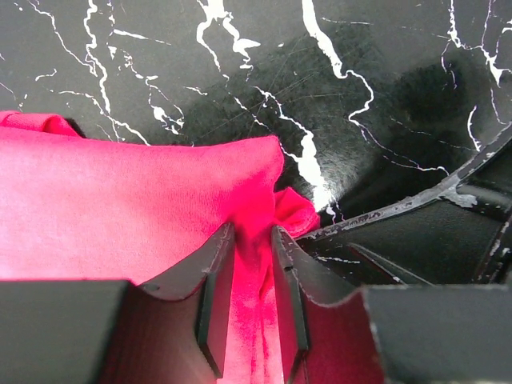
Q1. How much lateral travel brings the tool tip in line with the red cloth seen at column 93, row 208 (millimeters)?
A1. 76mm to the left

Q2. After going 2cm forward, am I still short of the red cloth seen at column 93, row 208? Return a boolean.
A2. false

